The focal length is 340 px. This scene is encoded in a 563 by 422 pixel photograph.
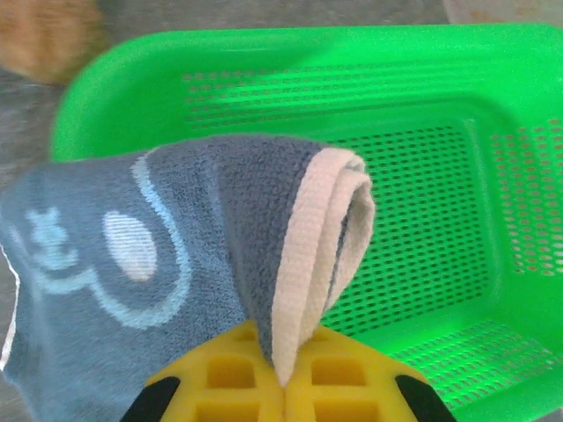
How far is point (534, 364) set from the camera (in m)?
0.255

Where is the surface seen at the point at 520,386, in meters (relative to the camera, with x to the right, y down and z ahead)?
(0.164, 0.125, 0.238)

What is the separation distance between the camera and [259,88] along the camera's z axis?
0.220m

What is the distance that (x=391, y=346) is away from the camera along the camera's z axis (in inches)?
11.46

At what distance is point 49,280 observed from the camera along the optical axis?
155 millimetres

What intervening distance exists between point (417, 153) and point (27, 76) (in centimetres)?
29.4

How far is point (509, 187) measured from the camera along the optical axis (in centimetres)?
31.6

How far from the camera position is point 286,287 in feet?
0.224

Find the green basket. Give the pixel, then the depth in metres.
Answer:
[440, 176], 0.322 metres

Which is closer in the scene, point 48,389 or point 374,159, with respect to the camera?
point 48,389

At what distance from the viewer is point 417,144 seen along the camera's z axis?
317mm

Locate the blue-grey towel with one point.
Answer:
[149, 281]

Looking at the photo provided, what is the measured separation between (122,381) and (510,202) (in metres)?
0.338

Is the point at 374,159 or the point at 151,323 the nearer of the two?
the point at 151,323

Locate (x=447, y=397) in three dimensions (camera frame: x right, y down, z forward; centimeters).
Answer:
(11.2, 13.1, 23.5)

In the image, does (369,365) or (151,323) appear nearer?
(369,365)

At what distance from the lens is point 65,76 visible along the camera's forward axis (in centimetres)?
18.5

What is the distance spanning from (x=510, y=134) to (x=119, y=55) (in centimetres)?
31.7

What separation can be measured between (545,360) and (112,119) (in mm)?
337
